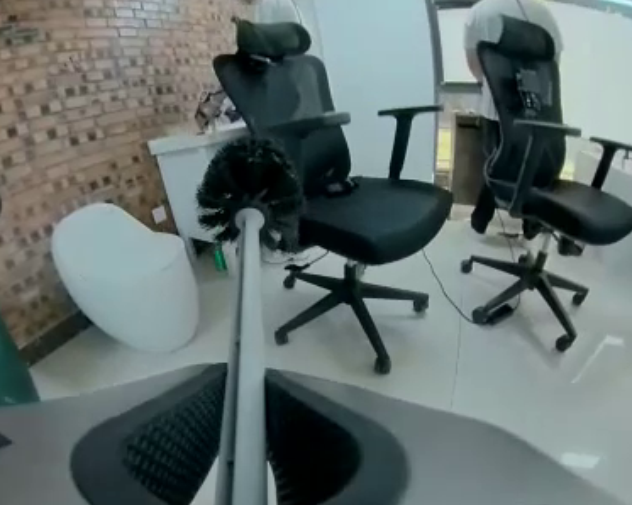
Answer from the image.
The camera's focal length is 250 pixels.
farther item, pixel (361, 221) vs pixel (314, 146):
pixel (314, 146)
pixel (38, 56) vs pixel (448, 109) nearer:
pixel (38, 56)
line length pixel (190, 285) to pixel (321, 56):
2534 mm
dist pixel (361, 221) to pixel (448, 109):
2373 mm
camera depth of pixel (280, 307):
1220 mm
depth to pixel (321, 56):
2221 mm
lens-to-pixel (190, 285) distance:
935 mm
